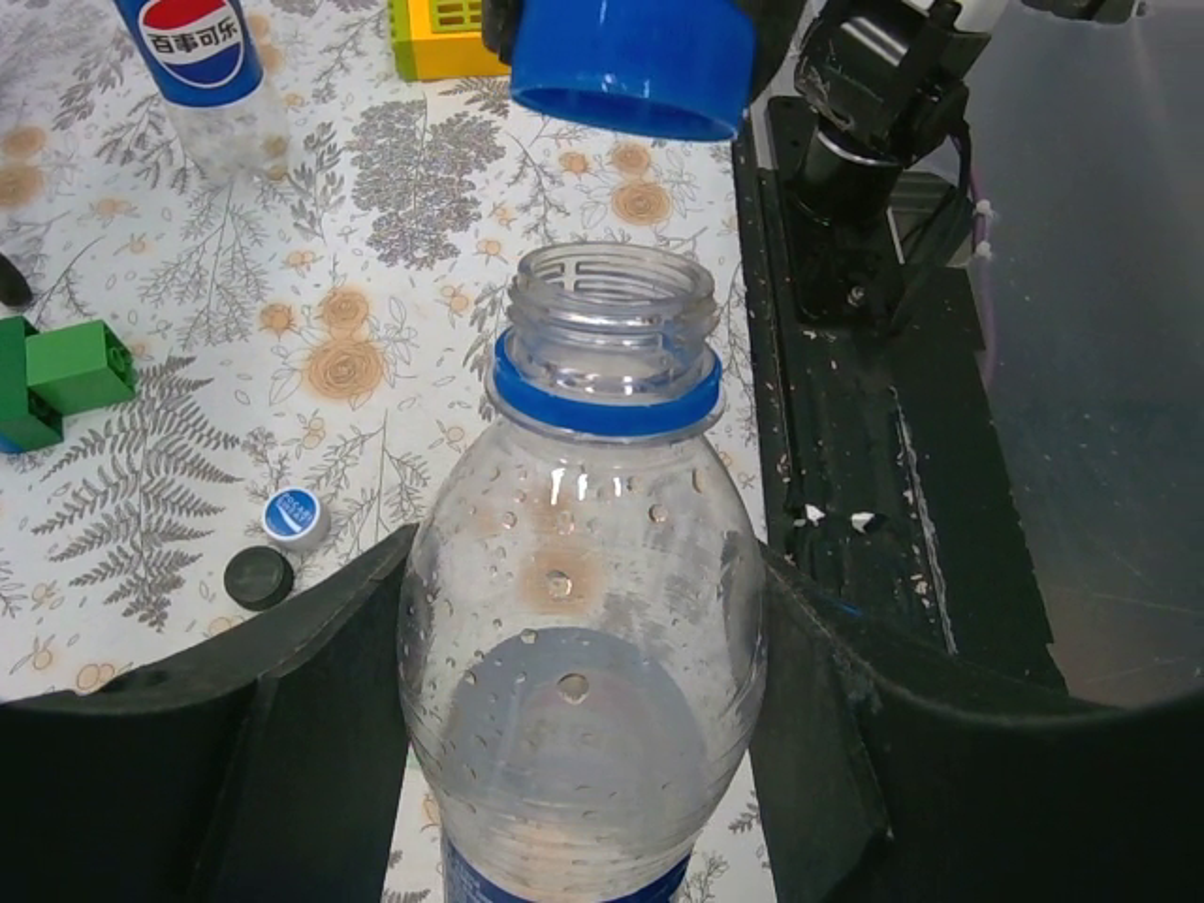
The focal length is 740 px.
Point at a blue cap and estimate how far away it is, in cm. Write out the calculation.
Position in the image: (646, 66)
Edge pixels: (512, 70), (751, 70)
Apparent span = 751 - 512 = 239 px
True span: about 2.8 cm
Depth = focal length * true span / apparent span = 740 * 2.8 / 239 = 8.7 cm
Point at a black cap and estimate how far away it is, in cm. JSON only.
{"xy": [256, 578], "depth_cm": 35.2}
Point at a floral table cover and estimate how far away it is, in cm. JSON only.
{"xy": [307, 318], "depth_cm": 43.2}
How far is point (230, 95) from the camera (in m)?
0.416
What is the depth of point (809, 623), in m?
0.096
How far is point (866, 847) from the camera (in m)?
0.076
